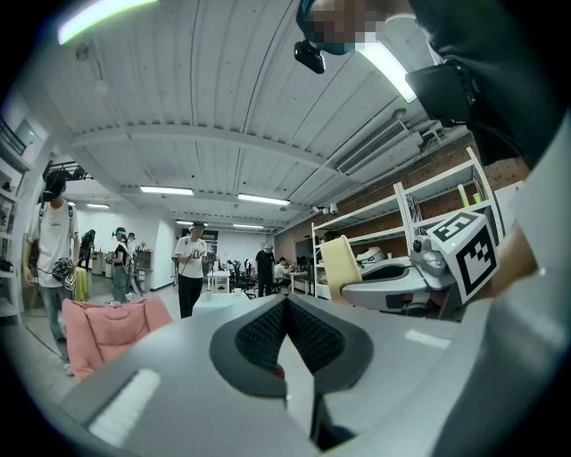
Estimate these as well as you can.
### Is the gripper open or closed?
The gripper looks closed, with its black fingers meeting at the tips.

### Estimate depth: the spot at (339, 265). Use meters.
0.19 meters

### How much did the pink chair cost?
Can't tell from a photo.

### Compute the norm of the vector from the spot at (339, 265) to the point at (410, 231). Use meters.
1.81 meters

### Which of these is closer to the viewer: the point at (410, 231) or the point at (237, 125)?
The point at (410, 231)

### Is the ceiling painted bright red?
No, the ceiling is a pale whitish grey.

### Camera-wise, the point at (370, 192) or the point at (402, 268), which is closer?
The point at (402, 268)

